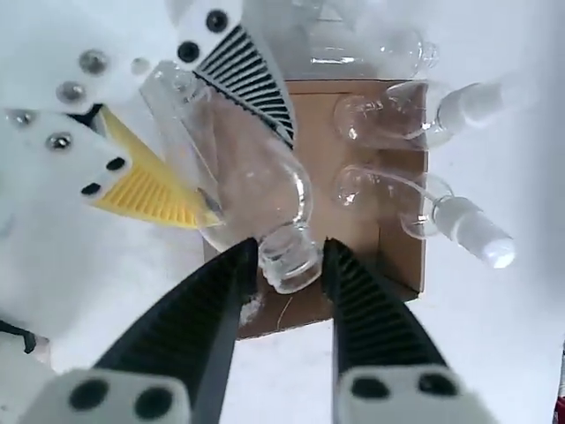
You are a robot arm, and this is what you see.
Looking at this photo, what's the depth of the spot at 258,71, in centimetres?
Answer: 14.3 centimetres
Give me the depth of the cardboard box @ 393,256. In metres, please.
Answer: 0.338 metres
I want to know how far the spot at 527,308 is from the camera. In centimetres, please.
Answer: 42.4 centimetres
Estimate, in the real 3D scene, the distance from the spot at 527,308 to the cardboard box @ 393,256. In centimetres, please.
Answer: 19.8 centimetres
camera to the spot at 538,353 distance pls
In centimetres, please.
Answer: 43.9 centimetres
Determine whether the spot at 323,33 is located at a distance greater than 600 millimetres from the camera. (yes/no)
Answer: no
